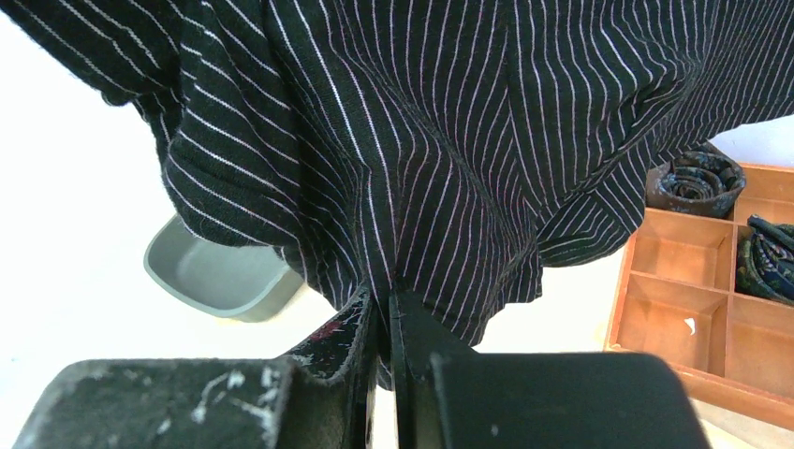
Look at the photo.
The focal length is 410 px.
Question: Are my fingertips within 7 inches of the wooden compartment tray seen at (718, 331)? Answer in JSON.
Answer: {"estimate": false}

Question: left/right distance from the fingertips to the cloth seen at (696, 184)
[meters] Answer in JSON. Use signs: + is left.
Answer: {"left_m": -0.327}

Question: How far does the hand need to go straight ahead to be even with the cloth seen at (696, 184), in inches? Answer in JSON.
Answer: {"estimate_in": 9.1}

